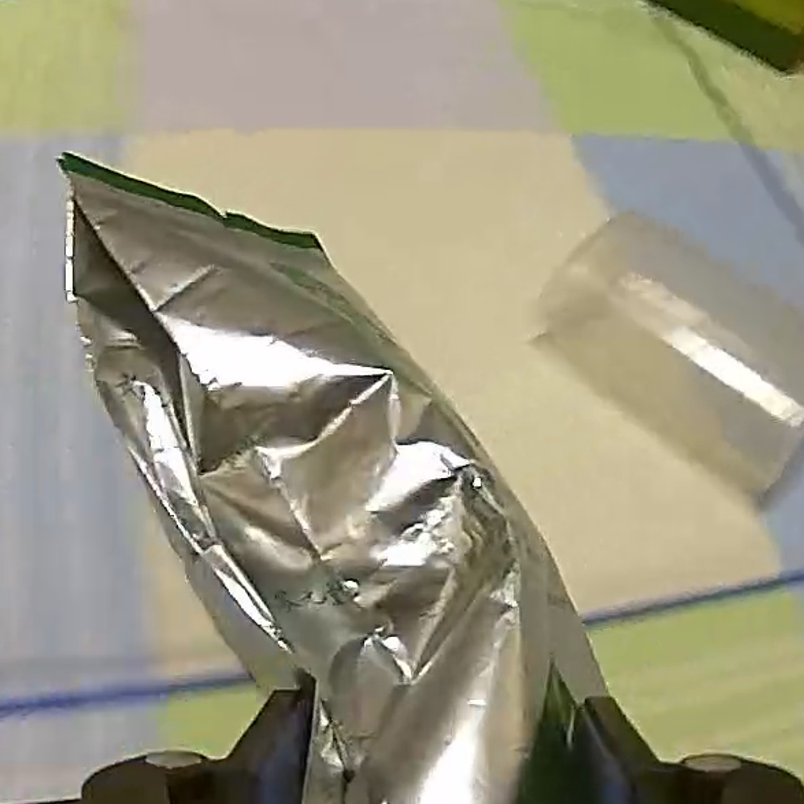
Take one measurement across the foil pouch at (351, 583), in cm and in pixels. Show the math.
Actual span ≈ 4.8 cm
Opposite edges: (224, 636), (524, 512)
Span in the image = √((524 − 224)² + (636 − 512)²) = 325 px
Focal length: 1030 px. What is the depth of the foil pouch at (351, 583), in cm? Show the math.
Depth = focal length × actual span / span in the image = 1030 × 4.8 / 325 = 15.2 cm
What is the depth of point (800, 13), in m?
0.379
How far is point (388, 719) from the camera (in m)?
0.133
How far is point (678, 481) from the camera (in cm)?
24.8
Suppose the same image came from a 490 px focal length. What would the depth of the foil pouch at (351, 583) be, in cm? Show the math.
Depth = focal length × actual span / span in the image = 490 × 4.8 / 325 = 7.2 cm
